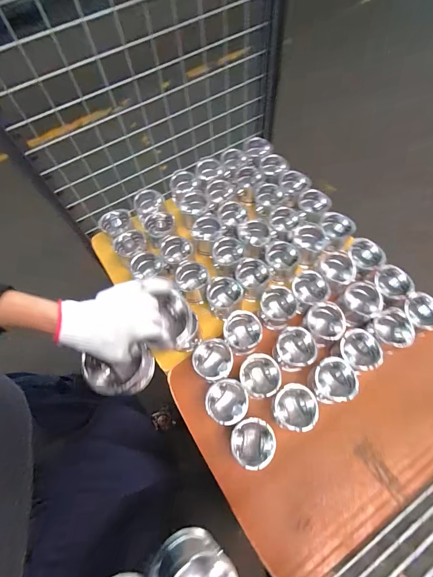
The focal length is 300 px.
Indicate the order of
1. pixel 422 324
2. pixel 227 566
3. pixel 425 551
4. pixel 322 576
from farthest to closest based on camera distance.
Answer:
pixel 422 324
pixel 322 576
pixel 425 551
pixel 227 566

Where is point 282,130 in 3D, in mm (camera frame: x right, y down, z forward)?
(309, -728, 1392)

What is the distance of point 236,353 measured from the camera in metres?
0.745

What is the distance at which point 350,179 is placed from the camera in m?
1.531

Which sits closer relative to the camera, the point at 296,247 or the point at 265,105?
the point at 296,247

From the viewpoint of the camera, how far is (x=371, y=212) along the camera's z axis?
5.214 feet

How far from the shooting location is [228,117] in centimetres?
88.8

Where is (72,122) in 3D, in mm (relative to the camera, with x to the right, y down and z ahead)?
(-313, -362, 671)

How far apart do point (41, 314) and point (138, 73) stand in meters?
0.583

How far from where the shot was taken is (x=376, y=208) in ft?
5.195

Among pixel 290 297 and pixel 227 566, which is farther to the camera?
pixel 290 297

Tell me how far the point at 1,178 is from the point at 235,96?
1746 mm

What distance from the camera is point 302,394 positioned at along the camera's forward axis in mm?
665

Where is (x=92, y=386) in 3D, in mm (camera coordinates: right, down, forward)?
(-172, 136, 415)

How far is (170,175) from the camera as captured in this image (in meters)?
0.937

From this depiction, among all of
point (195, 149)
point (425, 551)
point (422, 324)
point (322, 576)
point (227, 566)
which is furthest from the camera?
point (195, 149)

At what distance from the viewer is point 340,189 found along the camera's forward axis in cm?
157.9

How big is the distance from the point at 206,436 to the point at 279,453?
6.74 inches

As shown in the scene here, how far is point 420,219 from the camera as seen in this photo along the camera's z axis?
155.1 cm

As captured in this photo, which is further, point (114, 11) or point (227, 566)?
point (114, 11)

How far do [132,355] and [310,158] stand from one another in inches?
57.37

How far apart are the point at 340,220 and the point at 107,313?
708 millimetres

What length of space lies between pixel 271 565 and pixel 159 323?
553mm
